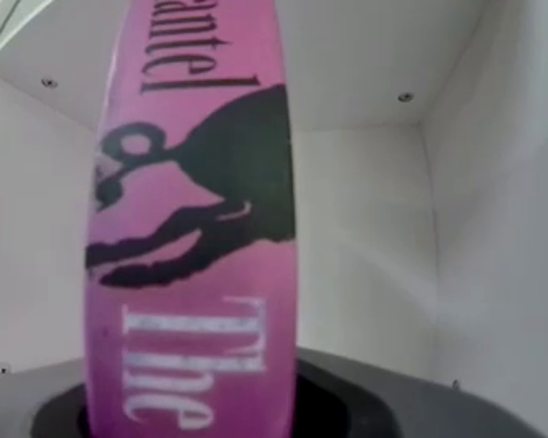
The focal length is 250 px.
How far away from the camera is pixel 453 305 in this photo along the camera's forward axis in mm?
195

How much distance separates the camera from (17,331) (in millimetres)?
145

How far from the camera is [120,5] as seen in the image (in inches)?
4.37

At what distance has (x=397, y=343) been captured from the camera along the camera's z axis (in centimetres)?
23.5

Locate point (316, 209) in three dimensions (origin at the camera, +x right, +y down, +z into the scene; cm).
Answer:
(4.7, -1.0, 27.8)

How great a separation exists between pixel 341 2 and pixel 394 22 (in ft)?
0.137

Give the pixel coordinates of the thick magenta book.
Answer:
(193,232)

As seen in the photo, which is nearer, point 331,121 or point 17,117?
point 17,117

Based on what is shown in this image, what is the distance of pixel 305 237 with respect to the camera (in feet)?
0.903

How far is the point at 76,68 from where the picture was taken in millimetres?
151

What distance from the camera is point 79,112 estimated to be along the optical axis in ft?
0.688

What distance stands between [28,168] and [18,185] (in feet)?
0.066

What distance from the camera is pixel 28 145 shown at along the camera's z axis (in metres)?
0.168

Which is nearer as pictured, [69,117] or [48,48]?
[48,48]

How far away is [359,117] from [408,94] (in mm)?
57

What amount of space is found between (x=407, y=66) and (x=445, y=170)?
3.82 inches

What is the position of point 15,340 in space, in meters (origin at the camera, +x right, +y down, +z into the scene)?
(-0.234, 0.115, 0.141)

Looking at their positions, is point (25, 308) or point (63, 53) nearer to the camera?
point (63, 53)
